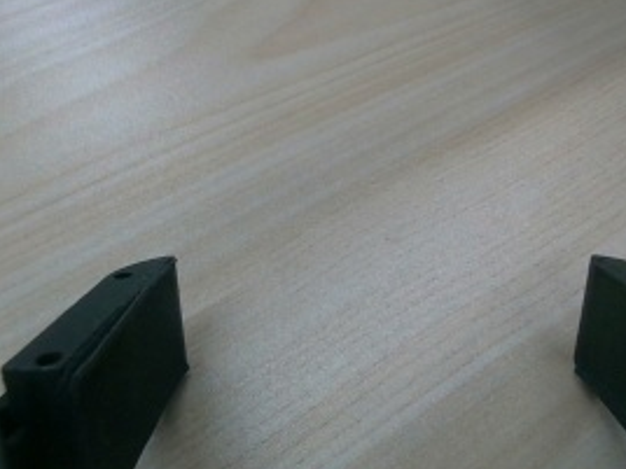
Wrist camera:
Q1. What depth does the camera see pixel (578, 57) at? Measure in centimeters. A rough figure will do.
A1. Maybe 15 cm.

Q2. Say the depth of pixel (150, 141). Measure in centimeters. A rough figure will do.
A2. Depth: 14 cm.

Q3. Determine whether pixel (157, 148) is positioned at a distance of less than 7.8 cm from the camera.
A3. no

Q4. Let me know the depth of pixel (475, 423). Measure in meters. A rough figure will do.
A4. Somewhere near 0.10 m.

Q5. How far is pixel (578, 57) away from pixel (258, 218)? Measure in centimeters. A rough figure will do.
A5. Roughly 11 cm.

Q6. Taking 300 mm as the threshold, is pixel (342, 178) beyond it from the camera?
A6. no

